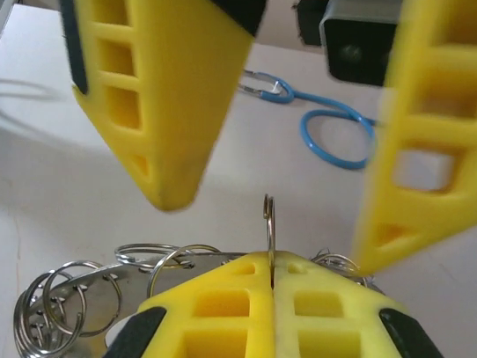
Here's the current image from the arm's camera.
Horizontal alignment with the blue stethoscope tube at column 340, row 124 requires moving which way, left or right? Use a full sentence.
To reach the blue stethoscope tube at column 340, row 124, the hand has to go right.

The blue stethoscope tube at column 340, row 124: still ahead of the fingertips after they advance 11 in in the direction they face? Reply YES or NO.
YES

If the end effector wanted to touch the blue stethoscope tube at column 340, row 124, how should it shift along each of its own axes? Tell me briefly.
Go 3.9 in right, 4.8 in down and 15.3 in forward.

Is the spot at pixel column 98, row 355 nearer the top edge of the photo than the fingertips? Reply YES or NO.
NO.

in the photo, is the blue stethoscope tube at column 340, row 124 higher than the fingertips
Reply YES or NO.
YES.

